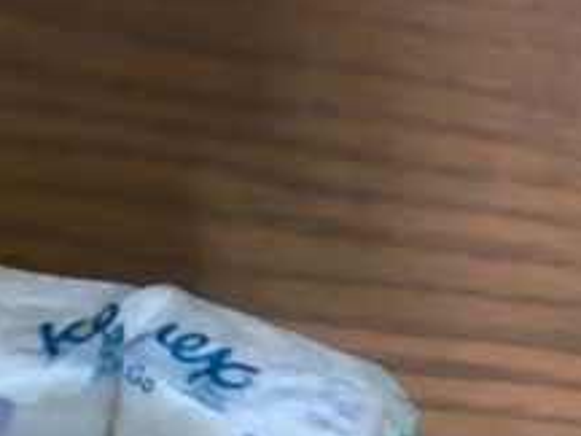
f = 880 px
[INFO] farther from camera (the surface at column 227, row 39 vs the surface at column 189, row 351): the surface at column 227, row 39
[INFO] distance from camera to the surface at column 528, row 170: 0.16m
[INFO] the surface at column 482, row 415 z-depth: 0.15m
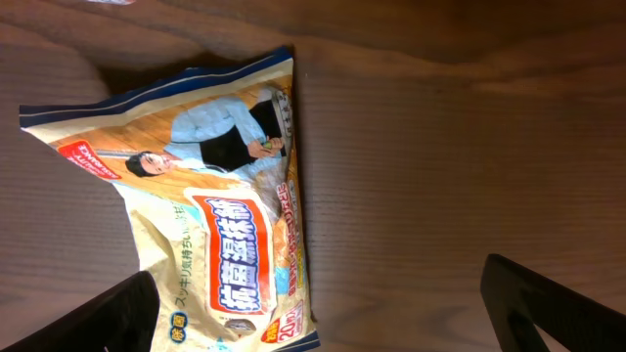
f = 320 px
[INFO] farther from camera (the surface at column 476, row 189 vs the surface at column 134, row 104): the surface at column 476, row 189
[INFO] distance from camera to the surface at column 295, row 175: 0.19m
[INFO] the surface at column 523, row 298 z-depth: 0.08m
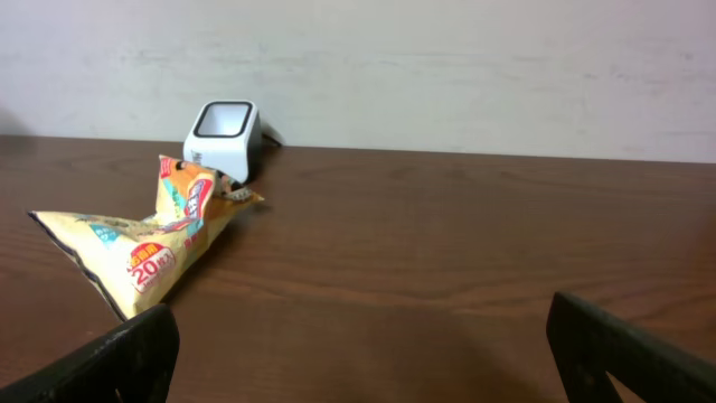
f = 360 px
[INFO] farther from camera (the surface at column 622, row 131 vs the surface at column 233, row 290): the surface at column 622, row 131
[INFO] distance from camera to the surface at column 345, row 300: 0.33m
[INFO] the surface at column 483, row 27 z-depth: 0.50m
